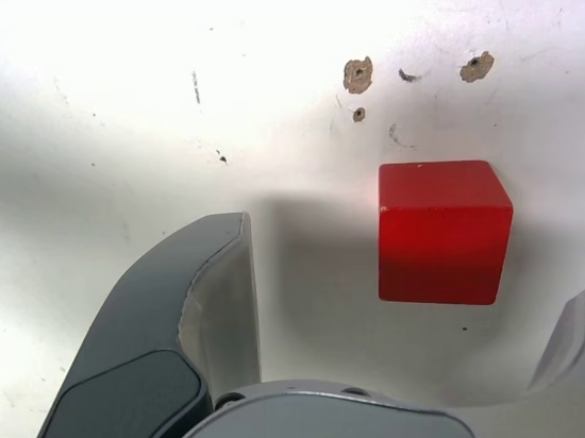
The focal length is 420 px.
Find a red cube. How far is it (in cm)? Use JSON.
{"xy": [446, 212], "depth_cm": 13.1}
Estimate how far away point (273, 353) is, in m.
0.24
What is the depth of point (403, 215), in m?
0.14
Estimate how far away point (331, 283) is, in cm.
20.8
